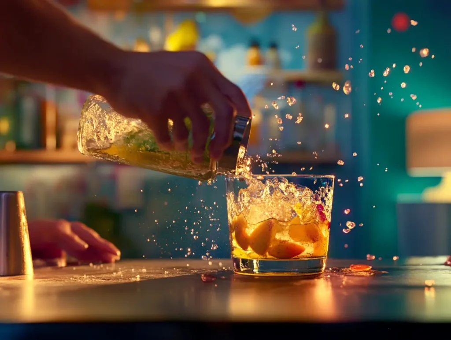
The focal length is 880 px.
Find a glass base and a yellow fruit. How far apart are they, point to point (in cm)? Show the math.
Glass base: pixel (279, 267), depth ≈ 77.7 cm
Yellow fruit: pixel (285, 249), depth ≈ 77.1 cm
Offset in the image plane ≈ 1.7 cm
Depth offset = 77.7 - 77.1 = 0.6 cm
Total distance = √(offset in the image plane² + depth offset²) = √(1.7² + 0.6²) = 1.8 cm
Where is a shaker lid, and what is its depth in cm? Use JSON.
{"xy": [236, 143], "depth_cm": 77.4}
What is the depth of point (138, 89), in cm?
76.9
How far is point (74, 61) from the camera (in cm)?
80.2
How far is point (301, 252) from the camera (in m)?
0.780
